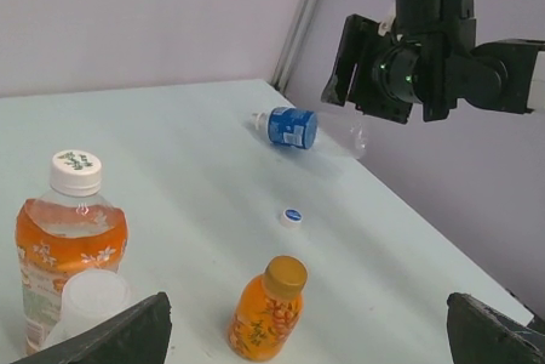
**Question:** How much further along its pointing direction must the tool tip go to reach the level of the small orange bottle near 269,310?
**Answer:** Approx. 165 mm.

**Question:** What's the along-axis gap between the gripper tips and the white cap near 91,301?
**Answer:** The white cap near 91,301 is 46 mm ahead.

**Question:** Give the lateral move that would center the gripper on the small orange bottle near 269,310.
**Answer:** I'd say 40 mm left.

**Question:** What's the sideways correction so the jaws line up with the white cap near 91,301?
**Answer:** Roughly 106 mm left.

